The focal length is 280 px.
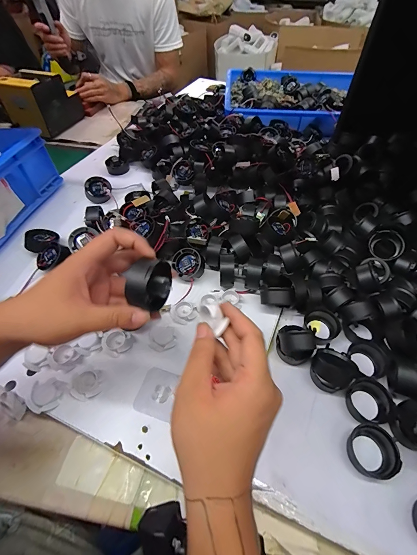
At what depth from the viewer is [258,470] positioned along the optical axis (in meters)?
0.345

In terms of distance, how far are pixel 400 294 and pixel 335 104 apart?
60.0 cm

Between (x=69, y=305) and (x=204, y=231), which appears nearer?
(x=69, y=305)

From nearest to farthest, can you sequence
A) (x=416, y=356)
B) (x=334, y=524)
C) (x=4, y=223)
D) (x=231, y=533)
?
(x=231, y=533) < (x=334, y=524) < (x=416, y=356) < (x=4, y=223)

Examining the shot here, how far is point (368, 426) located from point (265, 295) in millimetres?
204

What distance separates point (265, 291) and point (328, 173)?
0.333 metres

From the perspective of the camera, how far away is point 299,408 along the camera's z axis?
0.382 metres

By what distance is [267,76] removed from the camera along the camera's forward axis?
0.947 m

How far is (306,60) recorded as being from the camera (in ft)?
5.616

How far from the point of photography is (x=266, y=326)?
0.443 m

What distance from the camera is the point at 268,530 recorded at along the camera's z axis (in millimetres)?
330

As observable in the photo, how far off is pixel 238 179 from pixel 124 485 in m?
0.563

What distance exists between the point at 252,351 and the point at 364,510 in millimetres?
248

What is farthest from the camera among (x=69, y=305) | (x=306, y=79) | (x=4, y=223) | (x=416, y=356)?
(x=306, y=79)

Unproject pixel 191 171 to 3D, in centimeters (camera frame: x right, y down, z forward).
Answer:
(-3.7, -24.6, 64.3)

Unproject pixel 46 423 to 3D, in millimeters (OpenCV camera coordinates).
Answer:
(-211, 190, 399)

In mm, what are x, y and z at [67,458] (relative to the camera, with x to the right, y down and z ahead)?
(-171, 220, 373)

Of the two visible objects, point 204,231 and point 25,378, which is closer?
point 25,378

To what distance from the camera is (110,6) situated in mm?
962

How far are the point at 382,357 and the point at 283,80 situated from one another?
37.04 inches

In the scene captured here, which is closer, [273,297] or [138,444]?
[138,444]

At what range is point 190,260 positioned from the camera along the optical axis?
1.584 feet

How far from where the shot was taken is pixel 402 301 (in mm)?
423
